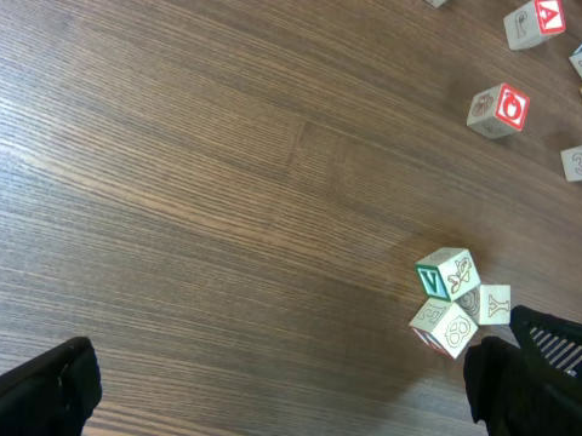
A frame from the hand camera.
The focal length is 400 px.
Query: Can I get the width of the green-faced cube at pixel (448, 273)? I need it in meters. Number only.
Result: 0.040
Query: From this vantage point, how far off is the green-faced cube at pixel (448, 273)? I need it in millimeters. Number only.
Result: 283
